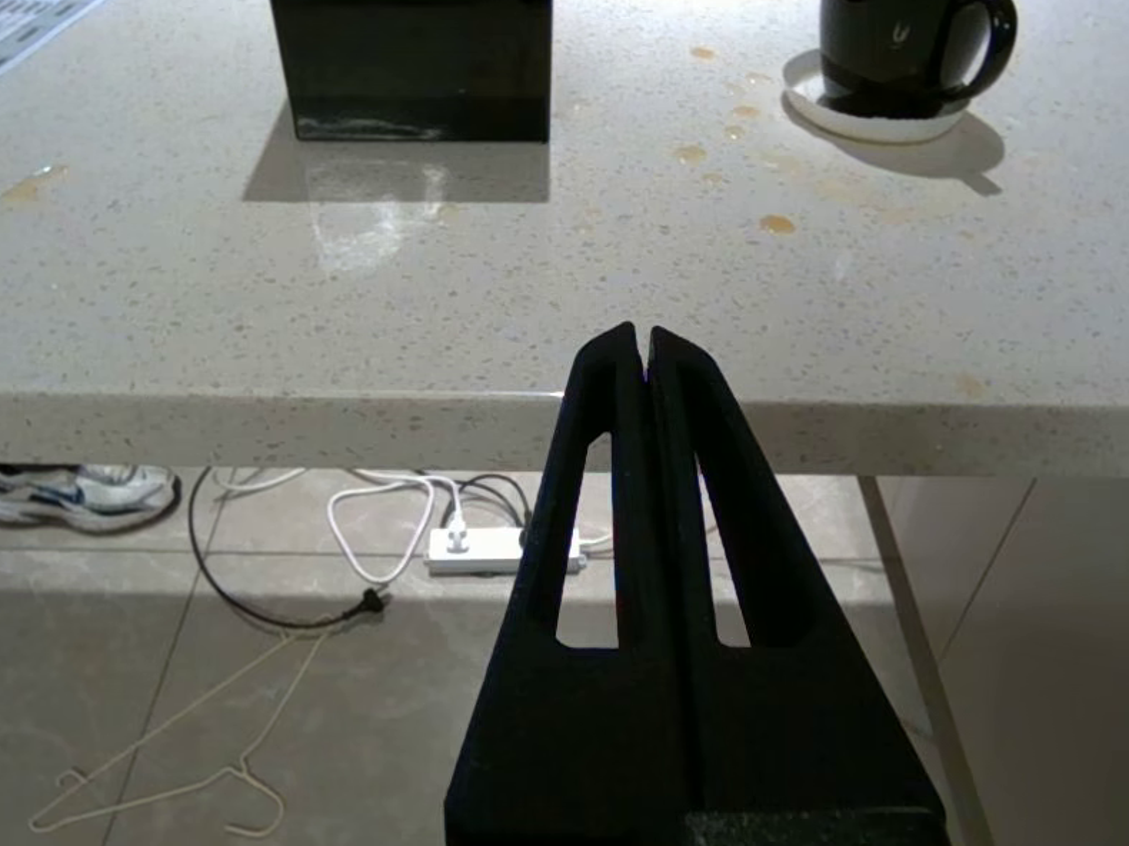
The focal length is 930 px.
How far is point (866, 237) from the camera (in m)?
0.426
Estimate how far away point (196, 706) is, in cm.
117.6
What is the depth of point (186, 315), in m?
0.372
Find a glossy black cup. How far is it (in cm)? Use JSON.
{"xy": [921, 19], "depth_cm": 45.3}
